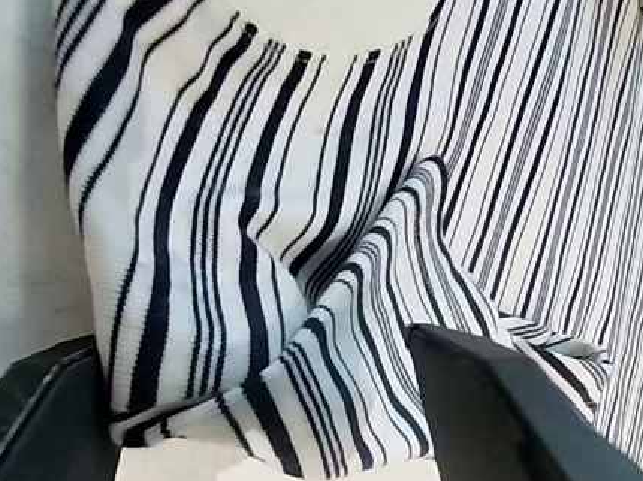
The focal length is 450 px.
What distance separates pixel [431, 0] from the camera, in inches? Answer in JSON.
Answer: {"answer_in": 6.8}
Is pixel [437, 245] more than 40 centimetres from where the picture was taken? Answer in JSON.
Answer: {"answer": false}
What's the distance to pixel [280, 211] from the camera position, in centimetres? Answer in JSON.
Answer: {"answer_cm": 12.0}
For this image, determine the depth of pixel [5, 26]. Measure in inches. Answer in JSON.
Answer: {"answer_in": 3.5}
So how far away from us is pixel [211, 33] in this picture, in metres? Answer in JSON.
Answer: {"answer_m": 0.109}
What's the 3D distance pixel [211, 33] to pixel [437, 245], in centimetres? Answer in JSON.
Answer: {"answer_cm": 9.6}
